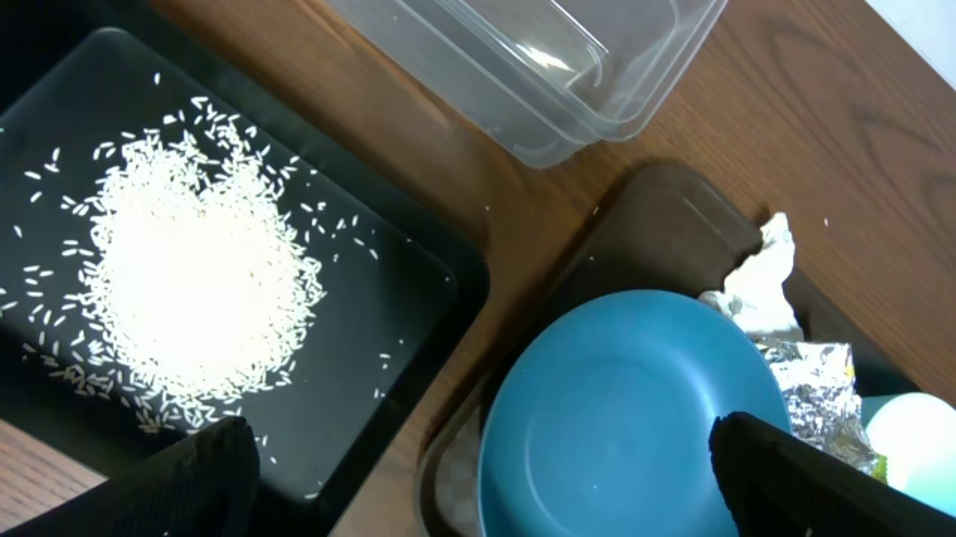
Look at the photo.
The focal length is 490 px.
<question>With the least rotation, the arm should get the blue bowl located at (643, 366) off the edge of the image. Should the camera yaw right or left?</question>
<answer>left</answer>
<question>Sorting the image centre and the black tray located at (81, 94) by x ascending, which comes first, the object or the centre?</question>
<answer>the object</answer>
